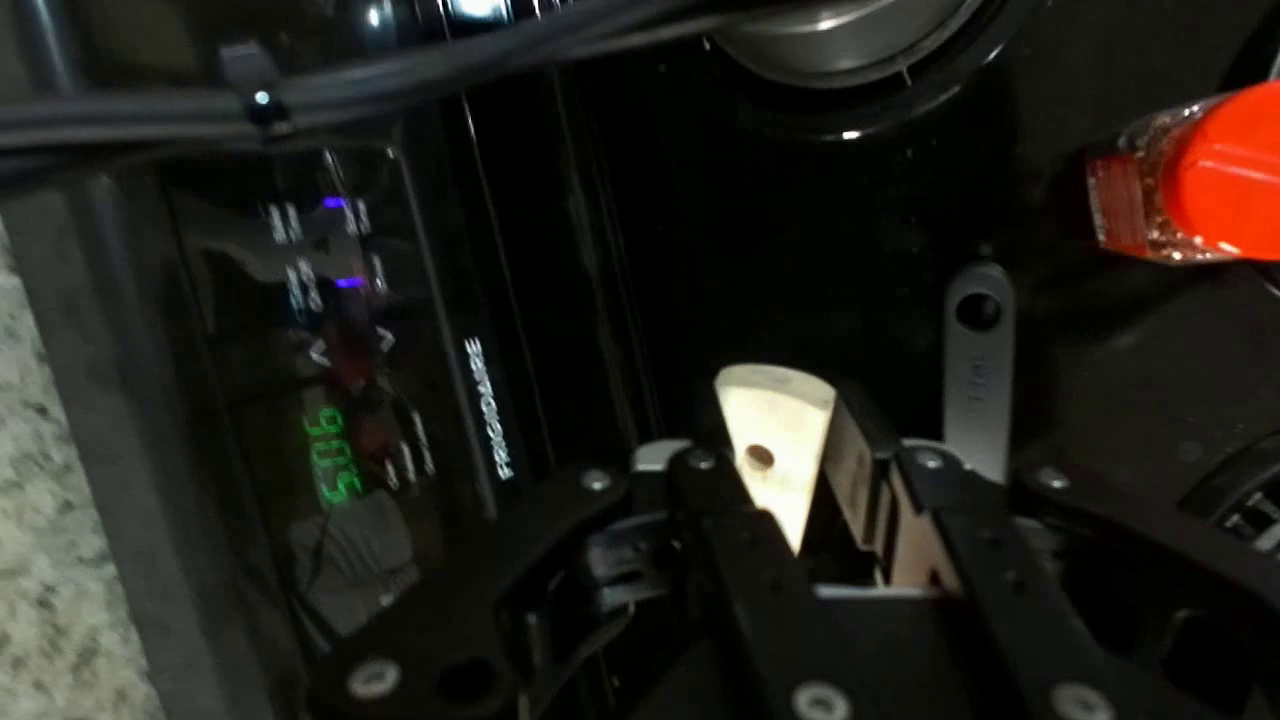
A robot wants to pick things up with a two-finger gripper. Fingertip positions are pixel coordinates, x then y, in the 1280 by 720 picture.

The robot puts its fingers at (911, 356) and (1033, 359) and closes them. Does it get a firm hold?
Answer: Yes

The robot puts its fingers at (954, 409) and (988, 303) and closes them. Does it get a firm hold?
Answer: No

